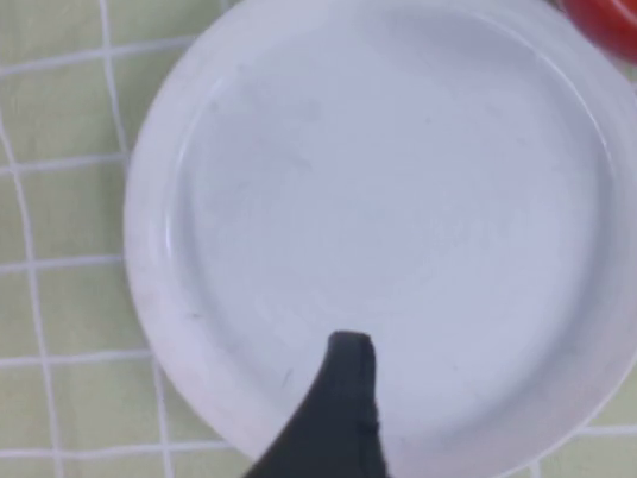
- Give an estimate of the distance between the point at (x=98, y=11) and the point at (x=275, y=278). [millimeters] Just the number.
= 128
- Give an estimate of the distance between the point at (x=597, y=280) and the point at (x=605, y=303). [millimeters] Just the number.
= 9
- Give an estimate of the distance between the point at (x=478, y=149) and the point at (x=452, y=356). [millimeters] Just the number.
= 78
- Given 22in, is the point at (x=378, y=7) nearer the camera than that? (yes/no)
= yes
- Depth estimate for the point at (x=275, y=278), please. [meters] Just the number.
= 0.281
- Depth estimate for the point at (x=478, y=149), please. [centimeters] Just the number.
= 25.9
